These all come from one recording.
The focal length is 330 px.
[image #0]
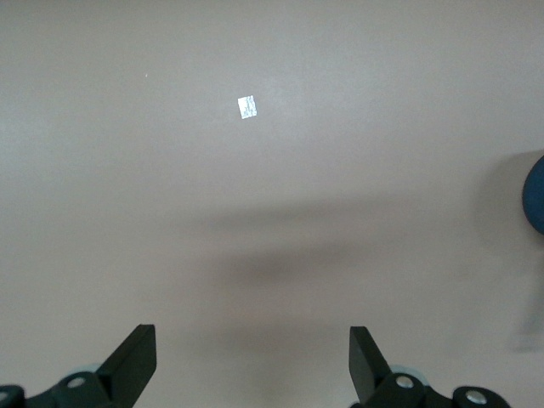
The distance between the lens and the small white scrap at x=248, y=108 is 50.7 cm.
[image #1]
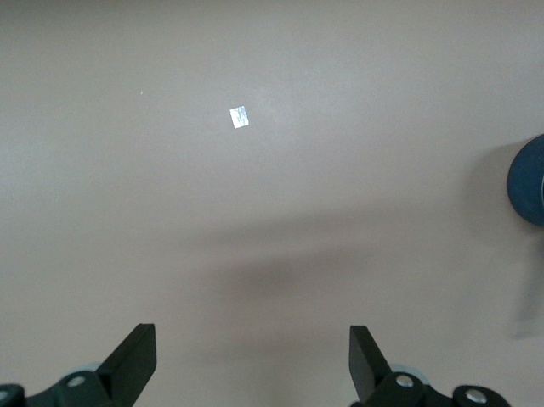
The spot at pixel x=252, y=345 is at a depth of 59.3 cm.
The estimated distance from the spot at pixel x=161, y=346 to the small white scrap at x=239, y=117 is 43.4 cm.
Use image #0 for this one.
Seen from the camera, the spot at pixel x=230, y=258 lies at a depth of 55.3 cm.
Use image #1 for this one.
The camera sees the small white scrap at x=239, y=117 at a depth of 53.1 cm.
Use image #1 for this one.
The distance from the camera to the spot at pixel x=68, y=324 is 59.7 cm.
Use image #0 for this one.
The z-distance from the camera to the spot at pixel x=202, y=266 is 55.8 cm.
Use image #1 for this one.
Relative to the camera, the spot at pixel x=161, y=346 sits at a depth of 59.9 cm.
